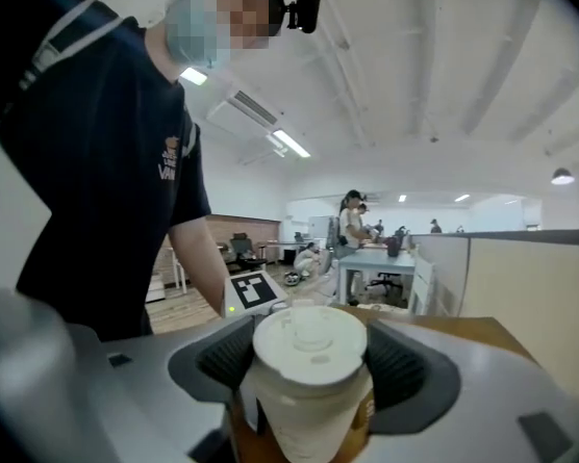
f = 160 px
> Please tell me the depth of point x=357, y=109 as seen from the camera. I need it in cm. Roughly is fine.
The depth is 240 centimeters.
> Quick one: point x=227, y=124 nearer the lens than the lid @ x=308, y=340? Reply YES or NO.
NO
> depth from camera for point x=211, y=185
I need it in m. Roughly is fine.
3.32 meters or so.
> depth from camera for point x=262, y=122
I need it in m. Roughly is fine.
It's about 2.28 meters away.
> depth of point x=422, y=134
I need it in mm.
Its depth is about 2624 millimeters.
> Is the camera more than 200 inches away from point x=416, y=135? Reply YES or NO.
NO
